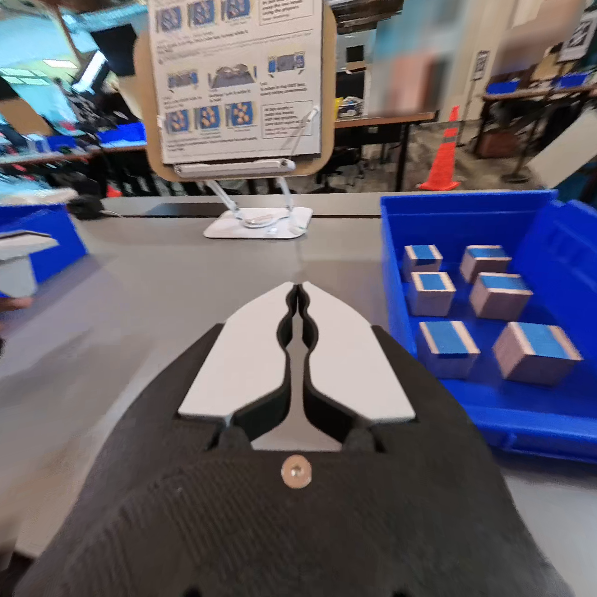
Work out how far the spot at (9, 173) is from the document stand at pixel (258, 223).
1: 324.5 centimeters
2: 196.8 centimeters
1
What's the depth to the bare grey worktop at pixel (193, 290)?
1: 62.1 centimeters
2: 39.7 centimeters
3: 25.3 centimeters
4: 16.2 centimeters
2
Work out which of the spot at (594, 119) and the document stand at pixel (258, 223) is closer to the camera.
1: the document stand at pixel (258, 223)
2: the spot at (594, 119)
1
Farther one, the spot at (9, 173) or the instruction sheet at pixel (239, 80)?
1: the instruction sheet at pixel (239, 80)
2: the spot at (9, 173)
2
Could you estimate how far the spot at (26, 318) is from the camera?
1: 24.7 centimeters
2: 37.7 centimeters
3: 10.5 centimeters
4: 16.1 centimeters
2
